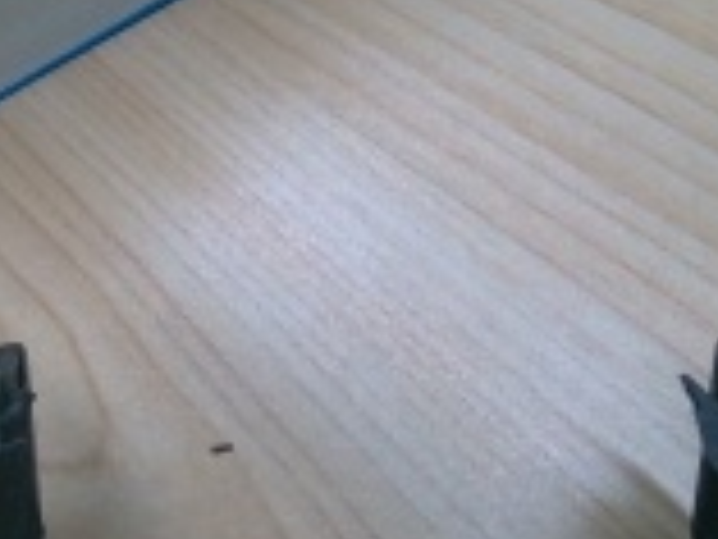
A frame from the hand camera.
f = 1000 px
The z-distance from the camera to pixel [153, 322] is 5 in.
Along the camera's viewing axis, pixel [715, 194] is 5 in out.
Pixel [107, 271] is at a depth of 5 in.
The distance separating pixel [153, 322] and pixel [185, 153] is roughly 1 in.
